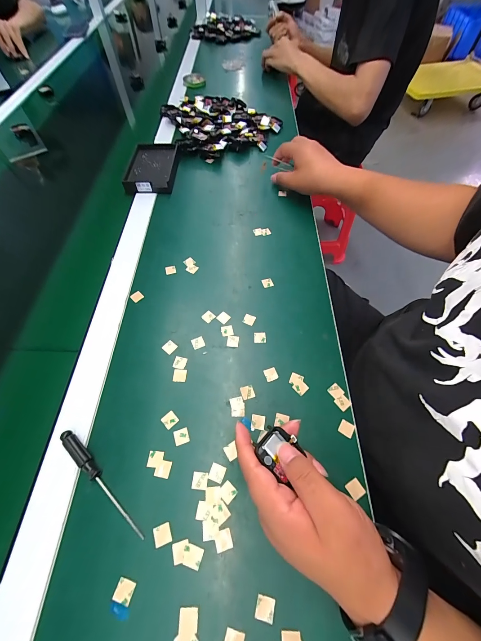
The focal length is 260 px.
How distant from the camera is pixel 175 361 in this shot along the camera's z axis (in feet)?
1.083

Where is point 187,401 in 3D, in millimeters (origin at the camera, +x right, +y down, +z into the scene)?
(-63, 96, 306)

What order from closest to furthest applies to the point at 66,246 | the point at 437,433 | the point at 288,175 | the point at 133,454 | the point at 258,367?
the point at 437,433 < the point at 133,454 < the point at 258,367 < the point at 288,175 < the point at 66,246

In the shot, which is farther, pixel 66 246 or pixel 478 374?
pixel 66 246

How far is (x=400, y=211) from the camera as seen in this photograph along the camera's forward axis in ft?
1.305

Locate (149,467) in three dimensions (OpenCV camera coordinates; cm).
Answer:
(-9.6, 15.4, 27.1)

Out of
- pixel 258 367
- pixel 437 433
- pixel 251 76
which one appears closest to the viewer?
pixel 437 433

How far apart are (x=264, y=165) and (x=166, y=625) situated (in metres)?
0.630

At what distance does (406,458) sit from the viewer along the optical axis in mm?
238

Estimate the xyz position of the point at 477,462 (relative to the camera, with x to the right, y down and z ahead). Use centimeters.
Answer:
(16.4, 9.8, 17.9)

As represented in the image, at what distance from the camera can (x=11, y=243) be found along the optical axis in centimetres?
116.8

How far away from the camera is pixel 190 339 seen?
0.348 metres

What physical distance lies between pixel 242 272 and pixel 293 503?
303mm

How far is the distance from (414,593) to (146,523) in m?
0.225

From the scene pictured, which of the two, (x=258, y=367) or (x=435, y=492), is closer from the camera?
(x=435, y=492)

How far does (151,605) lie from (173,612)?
0.019 metres

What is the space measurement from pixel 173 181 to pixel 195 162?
0.304ft

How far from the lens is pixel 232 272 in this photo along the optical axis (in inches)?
16.04

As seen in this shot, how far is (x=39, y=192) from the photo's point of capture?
1.114 meters

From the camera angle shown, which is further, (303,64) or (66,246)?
(66,246)

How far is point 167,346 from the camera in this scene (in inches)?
13.42

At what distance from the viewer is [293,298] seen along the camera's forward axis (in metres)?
0.384

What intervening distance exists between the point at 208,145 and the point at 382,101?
0.562 meters
